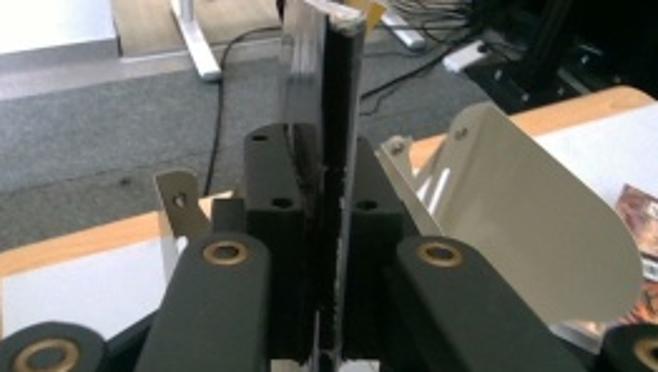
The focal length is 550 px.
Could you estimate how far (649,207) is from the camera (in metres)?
0.527

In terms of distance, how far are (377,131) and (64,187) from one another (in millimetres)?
893

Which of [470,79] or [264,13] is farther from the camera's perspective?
[264,13]

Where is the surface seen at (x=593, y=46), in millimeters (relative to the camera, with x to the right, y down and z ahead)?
(831, -444, 1821)

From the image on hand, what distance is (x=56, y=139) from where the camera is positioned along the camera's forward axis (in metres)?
1.421

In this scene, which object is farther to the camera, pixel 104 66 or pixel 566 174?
pixel 104 66

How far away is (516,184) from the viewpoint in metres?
0.351

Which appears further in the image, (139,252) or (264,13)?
(264,13)

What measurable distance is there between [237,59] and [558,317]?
162.4 cm

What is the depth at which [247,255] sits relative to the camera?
0.248 feet

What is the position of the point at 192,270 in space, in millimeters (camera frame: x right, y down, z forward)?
(-18, 11, 71)

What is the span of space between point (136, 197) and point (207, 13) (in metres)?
0.968

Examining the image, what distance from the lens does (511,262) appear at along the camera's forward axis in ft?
1.223

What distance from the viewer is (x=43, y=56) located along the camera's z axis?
61.99 inches

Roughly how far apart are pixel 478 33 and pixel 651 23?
63.2cm

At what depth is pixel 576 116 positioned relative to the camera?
26.87 inches

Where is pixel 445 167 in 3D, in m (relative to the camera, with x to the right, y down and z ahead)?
(0.078, -0.013, 0.384)

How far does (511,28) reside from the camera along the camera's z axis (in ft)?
6.808

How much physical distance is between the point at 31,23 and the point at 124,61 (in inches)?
11.84

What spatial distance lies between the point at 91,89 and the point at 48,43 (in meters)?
0.189

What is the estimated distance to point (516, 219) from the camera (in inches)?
14.11

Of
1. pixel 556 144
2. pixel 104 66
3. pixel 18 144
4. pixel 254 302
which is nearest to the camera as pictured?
pixel 254 302

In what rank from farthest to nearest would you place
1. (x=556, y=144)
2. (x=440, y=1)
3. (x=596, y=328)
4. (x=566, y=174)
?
(x=440, y=1)
(x=556, y=144)
(x=596, y=328)
(x=566, y=174)
